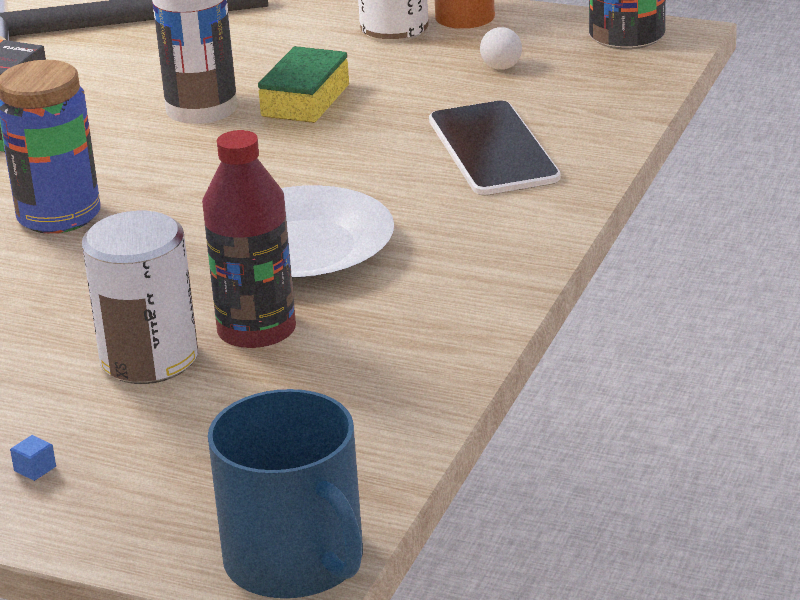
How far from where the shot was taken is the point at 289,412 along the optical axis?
132.7 centimetres

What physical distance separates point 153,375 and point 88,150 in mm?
276

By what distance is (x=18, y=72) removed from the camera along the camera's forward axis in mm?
1683

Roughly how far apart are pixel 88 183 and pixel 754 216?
1848mm

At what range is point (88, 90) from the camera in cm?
195.8

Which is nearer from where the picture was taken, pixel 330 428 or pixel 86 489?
pixel 330 428

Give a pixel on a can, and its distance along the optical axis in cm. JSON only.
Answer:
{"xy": [140, 296], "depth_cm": 147.1}

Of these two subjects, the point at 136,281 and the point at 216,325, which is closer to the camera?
the point at 136,281

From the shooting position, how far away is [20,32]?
2.068 m

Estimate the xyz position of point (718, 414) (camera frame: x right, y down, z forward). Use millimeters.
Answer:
(447, 161, 2876)

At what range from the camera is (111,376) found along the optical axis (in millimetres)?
1517

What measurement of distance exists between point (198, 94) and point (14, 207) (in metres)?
0.228

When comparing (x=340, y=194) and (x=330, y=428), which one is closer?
(x=330, y=428)

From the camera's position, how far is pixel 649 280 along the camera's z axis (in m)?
3.198

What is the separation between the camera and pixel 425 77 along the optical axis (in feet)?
6.379

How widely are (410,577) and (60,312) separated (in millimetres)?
1088

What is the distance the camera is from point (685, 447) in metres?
2.813

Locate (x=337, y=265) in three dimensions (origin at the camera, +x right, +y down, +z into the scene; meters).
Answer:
(-0.050, -0.027, 1.625)

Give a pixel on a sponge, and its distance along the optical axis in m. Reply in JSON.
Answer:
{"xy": [303, 84], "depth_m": 1.863}
